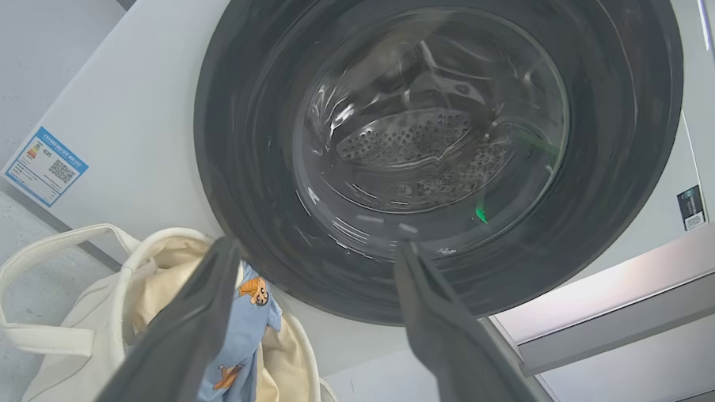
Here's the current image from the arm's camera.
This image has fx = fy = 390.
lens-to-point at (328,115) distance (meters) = 0.454
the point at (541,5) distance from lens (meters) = 0.373
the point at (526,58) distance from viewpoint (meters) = 0.408
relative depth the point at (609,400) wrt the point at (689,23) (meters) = 1.841
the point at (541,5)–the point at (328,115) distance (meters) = 0.236
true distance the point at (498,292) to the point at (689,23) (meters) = 0.355
